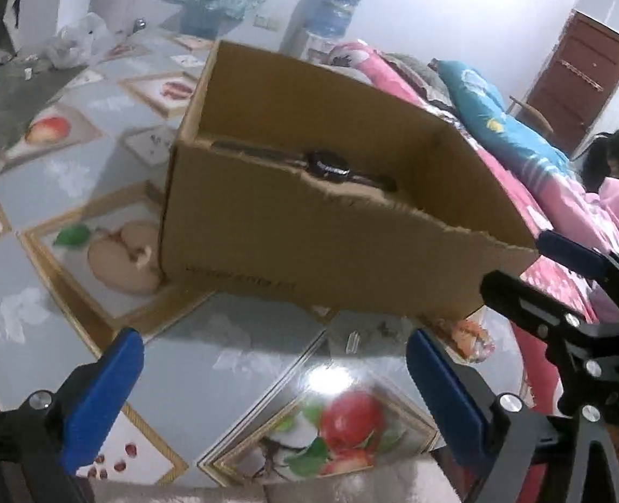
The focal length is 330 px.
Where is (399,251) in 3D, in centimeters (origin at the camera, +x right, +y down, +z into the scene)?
(5.8, 0.0, 20.9)

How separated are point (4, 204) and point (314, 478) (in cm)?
30.8

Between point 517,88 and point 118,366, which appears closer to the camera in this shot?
point 118,366

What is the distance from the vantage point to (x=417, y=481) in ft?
0.635

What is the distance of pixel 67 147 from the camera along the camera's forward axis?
247 mm

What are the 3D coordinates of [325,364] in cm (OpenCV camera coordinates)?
(1.2, 7.9, 22.5)

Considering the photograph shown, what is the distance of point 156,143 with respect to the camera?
0.304m

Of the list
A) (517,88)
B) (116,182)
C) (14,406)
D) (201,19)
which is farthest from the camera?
(517,88)

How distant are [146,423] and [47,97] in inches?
57.46

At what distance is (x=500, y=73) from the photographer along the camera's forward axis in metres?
2.250

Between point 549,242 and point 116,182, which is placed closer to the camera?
point 549,242

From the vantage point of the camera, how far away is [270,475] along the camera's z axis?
0.165 m

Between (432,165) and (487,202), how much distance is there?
0.365 feet

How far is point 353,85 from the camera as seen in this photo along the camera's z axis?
33.1 cm

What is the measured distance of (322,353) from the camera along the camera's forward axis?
230 millimetres

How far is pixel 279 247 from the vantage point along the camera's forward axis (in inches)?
7.67

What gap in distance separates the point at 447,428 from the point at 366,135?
35.7 cm

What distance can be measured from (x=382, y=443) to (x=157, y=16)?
2.377 m

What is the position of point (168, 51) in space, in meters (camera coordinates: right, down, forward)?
(-0.247, -0.365, 0.483)

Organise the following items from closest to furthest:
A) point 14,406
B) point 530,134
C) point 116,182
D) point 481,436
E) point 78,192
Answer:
point 481,436 < point 14,406 < point 78,192 < point 116,182 < point 530,134

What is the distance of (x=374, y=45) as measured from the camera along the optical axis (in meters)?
2.031

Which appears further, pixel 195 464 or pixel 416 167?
pixel 416 167

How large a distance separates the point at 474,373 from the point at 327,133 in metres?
0.338
